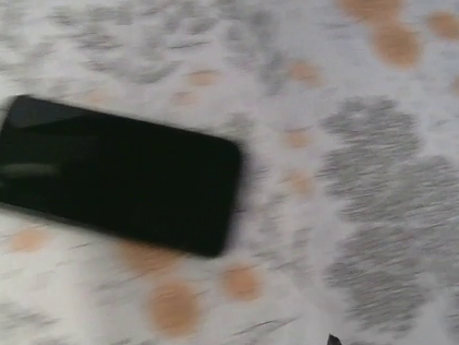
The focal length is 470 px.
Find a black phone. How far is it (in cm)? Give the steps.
Location: (129, 178)
Edge pixels: (99, 230), (124, 117)
Span in pixels = √((124 - 99)² + (230 - 117)²) = 116 px
True span ≈ 6.8 cm
Distance from the camera = focal length × true span / span in pixels = 470 × 6.8 / 116 = 27.6 cm
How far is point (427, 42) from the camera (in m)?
0.305
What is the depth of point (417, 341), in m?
0.251
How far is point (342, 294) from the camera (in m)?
0.257
